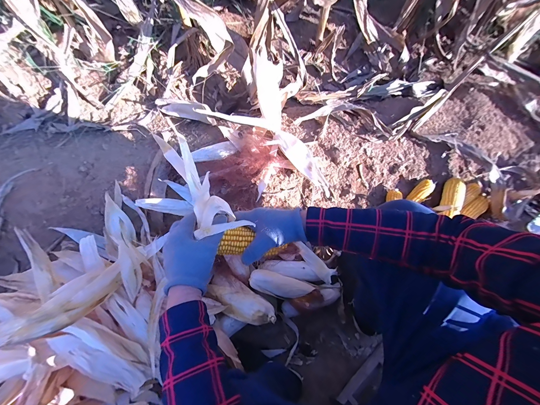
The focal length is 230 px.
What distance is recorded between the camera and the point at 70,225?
0.658 m

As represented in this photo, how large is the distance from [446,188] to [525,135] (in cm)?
38.5

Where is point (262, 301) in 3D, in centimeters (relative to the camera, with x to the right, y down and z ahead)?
(-2.0, 25.8, 59.3)

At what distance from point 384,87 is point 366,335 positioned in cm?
85.6

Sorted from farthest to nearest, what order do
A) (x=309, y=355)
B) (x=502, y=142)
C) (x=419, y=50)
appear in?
(x=419, y=50)
(x=502, y=142)
(x=309, y=355)

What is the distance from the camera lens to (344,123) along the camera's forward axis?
752mm

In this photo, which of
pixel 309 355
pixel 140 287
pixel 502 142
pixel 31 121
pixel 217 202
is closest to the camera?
pixel 217 202

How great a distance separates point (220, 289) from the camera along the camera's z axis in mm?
620

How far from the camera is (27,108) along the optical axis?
0.750 m

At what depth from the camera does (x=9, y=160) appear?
66.9 centimetres

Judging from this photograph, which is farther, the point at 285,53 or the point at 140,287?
the point at 285,53

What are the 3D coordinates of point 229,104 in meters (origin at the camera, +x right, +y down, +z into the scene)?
(-0.143, -0.348, 0.804)

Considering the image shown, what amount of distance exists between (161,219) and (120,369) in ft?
1.143

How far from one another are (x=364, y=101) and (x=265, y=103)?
39.1 centimetres

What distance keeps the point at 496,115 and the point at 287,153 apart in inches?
30.79

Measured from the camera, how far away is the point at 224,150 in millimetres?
673

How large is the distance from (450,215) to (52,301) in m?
0.987

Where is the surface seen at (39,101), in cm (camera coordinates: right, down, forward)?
(-75.8, -33.3, 74.6)

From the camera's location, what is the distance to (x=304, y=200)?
741 millimetres

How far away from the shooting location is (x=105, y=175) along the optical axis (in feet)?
2.166

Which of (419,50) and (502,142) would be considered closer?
(502,142)

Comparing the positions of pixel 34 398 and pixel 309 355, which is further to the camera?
pixel 309 355

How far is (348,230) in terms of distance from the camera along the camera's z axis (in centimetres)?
33.0
